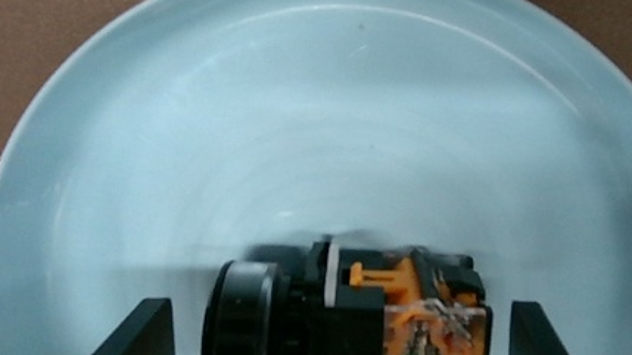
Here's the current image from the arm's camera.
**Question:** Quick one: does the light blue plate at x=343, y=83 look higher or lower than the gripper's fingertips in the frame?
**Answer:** higher

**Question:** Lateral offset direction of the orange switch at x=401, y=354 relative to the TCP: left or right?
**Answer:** right

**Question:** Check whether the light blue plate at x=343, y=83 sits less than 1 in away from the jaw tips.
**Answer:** no

